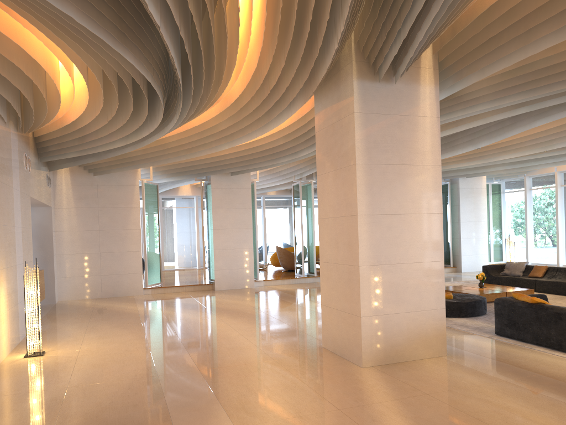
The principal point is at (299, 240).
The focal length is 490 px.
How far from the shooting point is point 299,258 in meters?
16.8

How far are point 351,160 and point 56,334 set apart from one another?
6343mm

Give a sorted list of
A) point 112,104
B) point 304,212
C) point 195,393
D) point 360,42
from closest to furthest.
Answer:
point 195,393, point 360,42, point 112,104, point 304,212

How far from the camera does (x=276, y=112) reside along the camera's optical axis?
312 inches

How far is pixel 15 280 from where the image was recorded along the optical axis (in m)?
8.09

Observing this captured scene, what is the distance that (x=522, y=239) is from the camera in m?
18.9

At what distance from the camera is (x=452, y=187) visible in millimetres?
18552

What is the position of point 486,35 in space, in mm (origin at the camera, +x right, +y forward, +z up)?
(2071, 5453, 2279)

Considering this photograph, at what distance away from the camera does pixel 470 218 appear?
1835cm

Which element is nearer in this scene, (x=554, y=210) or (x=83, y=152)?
(x=83, y=152)

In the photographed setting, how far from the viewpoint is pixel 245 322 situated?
9368 mm

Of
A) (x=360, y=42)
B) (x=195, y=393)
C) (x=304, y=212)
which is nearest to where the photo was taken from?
(x=195, y=393)

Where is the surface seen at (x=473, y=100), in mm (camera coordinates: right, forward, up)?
(2711, 7661, 2183)

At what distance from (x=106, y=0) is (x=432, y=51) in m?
4.02

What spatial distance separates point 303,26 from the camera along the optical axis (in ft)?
17.3

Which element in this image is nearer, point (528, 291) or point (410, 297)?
point (410, 297)

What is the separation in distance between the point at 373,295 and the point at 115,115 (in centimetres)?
593

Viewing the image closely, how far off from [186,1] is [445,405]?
15.9ft

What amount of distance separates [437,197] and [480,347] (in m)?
2.22

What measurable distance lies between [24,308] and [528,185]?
16872 millimetres

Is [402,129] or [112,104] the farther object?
[112,104]

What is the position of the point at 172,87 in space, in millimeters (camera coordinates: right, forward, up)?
(-1932, 7409, 2320)

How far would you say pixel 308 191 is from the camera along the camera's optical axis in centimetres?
1674
